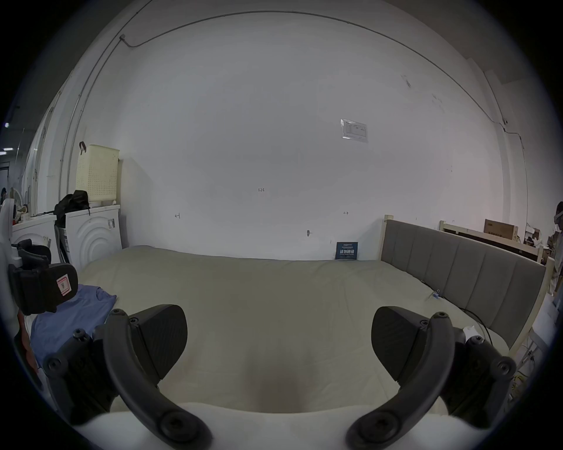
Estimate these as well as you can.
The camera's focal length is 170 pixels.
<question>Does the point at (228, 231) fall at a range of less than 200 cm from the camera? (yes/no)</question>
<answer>yes</answer>
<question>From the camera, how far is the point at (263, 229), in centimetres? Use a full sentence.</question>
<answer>From where the picture was taken, the point at (263, 229) is about 113.5 cm away.</answer>
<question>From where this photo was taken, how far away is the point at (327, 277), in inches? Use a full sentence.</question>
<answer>From the viewpoint of this photo, the point at (327, 277) is 32.8 in away.</answer>
